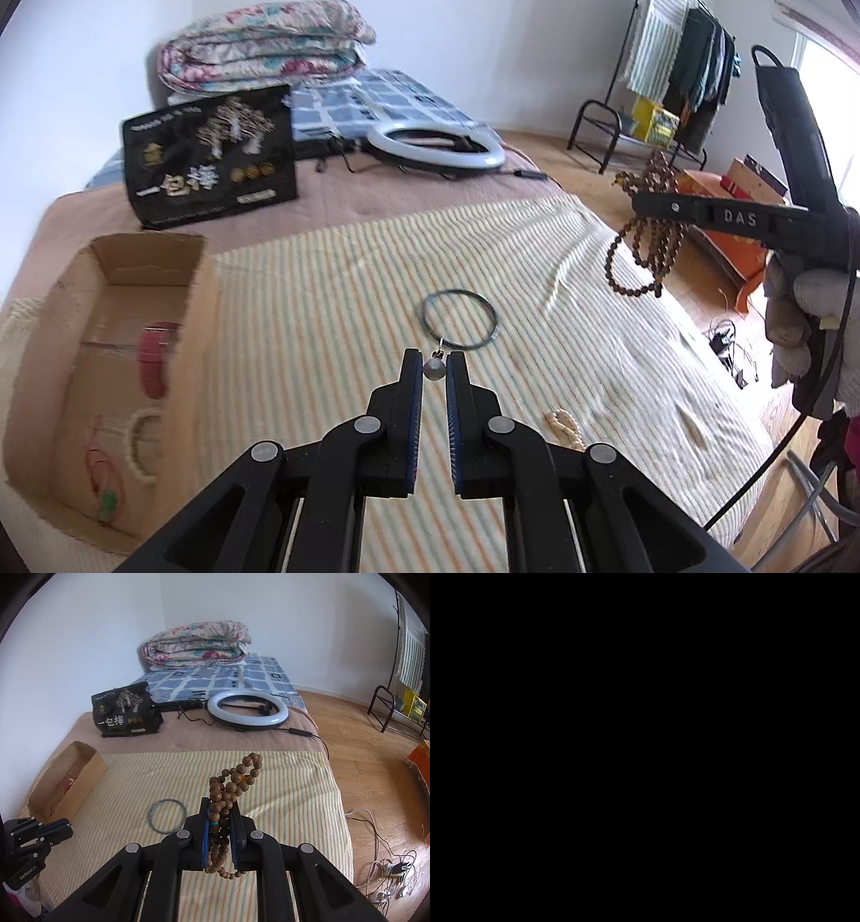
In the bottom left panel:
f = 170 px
Given the spot at pixel (216, 818) and the folded floral quilt near (196, 644), return the one closer to the camera. -> spot at pixel (216, 818)
Camera-to-spot at pixel (189, 621) range? Measure in centimetres. -> 110.5
I need to know: is the black printed snack bag near (125, 712) over 20 cm from the camera? True or false? -> True
Which object has the greater depth, the spot at pixel (149, 656) or the spot at pixel (329, 663)? -> spot at pixel (329, 663)
What's the distance to the spot at pixel (313, 819) from the camera position? Measure in centimetres. -> 24.5
how far apart the black printed snack bag near (125, 712) and the folded floral quilt near (196, 644)
Measure in centimetres. -> 79.4
Give an estimate of the distance between the spot at pixel (313, 819) and the spot at pixel (271, 712). Measure in centimetres. -> 33.9
Camera distance of the spot at pixel (154, 744)? Measure in centimetres. -> 42.0
